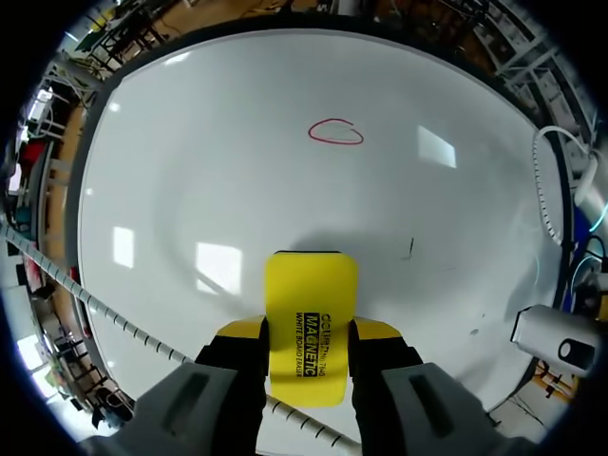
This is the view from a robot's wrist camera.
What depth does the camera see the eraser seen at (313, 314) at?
92mm.

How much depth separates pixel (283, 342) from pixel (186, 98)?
56mm.

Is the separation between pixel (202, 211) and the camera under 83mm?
No.

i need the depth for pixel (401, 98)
143mm.

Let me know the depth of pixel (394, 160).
145mm.

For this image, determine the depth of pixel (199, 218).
148mm.

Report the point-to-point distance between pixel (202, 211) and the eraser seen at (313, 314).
120mm.

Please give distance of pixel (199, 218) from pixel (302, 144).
102mm.

